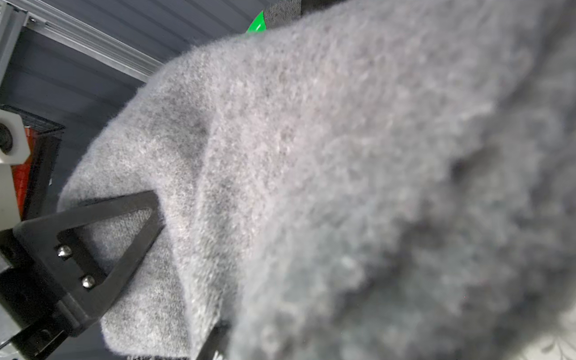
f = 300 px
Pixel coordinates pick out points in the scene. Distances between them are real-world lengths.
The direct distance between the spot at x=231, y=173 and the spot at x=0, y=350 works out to 0.136 m.
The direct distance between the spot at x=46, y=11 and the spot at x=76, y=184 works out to 0.631 m.
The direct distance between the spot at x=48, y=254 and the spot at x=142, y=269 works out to 0.048 m.
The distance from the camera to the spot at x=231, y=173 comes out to 0.141 m.
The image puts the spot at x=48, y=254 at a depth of 0.178 m.
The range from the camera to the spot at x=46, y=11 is 0.632 m.
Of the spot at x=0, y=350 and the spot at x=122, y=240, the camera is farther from the spot at x=122, y=240.
